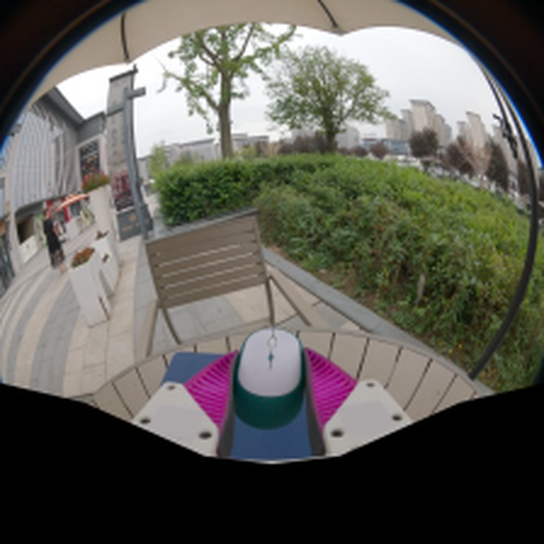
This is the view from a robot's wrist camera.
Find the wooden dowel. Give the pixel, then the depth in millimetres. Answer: I can't see the wooden dowel here.
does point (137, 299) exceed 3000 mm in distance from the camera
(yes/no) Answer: no
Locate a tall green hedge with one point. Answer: (401, 231)
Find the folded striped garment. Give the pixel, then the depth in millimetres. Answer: I can't tell, because I don't see any folded striped garment.
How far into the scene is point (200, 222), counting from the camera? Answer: About 2877 mm from the camera.
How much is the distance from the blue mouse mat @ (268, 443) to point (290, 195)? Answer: I'd say 2339 mm.
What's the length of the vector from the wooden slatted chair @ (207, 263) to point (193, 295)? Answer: My estimate is 140 mm.
